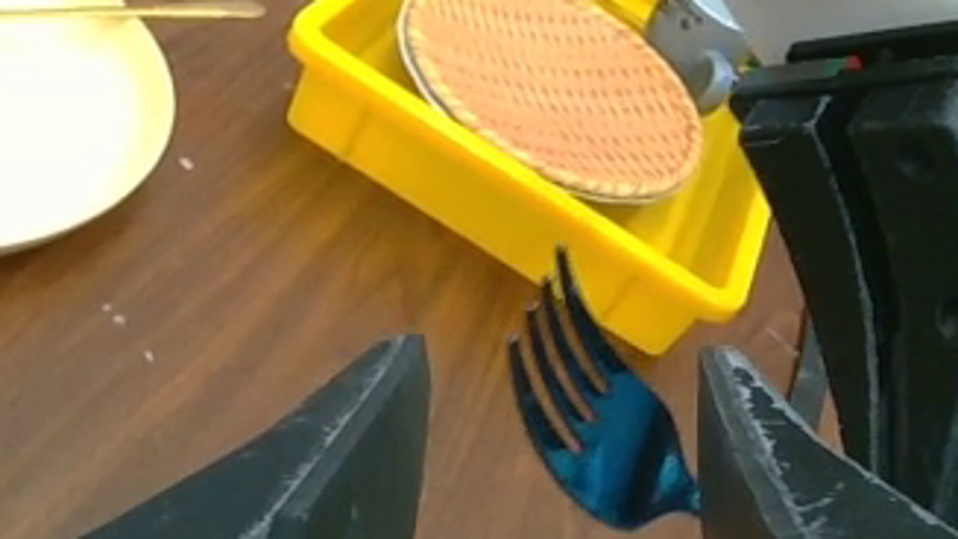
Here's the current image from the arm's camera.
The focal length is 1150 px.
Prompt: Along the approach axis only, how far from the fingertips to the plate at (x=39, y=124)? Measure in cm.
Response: 25.5

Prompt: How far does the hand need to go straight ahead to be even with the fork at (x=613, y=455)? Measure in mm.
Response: 8

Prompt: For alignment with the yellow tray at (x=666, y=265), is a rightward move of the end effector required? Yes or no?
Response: yes

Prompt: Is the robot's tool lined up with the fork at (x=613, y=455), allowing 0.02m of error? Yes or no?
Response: no

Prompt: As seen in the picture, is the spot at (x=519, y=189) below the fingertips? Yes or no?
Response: no

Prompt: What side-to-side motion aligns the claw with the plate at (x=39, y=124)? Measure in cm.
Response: 23.4 left

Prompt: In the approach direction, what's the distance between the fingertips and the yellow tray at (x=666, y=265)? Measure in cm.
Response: 24.3

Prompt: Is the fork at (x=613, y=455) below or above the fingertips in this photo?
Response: below

